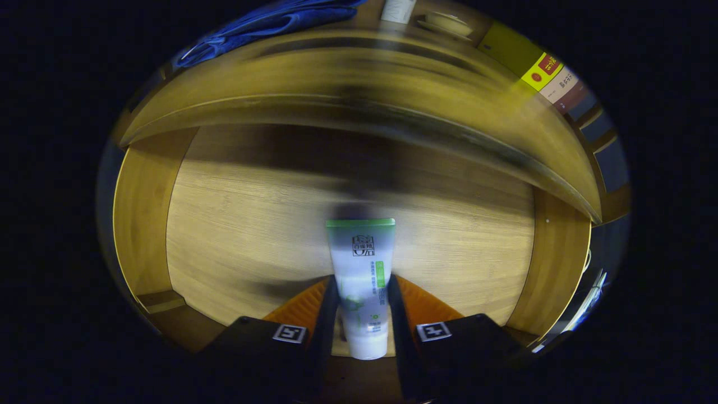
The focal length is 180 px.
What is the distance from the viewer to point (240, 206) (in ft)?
0.44

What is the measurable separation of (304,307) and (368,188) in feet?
0.35

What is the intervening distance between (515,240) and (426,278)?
0.392ft

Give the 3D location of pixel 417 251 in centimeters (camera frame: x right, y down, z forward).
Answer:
(4.5, 4.0, 14.4)

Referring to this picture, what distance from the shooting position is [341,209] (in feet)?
0.46

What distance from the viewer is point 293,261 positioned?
13.7cm

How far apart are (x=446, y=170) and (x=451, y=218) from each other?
0.158 feet

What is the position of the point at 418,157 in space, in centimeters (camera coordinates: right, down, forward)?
(4.7, -5.0, 14.4)

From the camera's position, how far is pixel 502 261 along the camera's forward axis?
0.15 m

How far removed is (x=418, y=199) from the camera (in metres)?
0.14

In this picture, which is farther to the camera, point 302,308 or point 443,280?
point 443,280

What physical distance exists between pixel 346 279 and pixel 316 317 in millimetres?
46

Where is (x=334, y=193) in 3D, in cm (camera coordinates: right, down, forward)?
(-2.2, -1.4, 14.0)

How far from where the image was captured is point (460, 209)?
0.486ft

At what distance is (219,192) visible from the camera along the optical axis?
133mm

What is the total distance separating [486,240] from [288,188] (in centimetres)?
19.0

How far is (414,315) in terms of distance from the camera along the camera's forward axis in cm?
8.2

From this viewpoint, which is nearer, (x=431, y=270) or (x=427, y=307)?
(x=427, y=307)

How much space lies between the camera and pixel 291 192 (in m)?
0.14

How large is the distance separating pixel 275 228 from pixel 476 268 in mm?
190

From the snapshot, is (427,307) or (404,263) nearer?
(427,307)
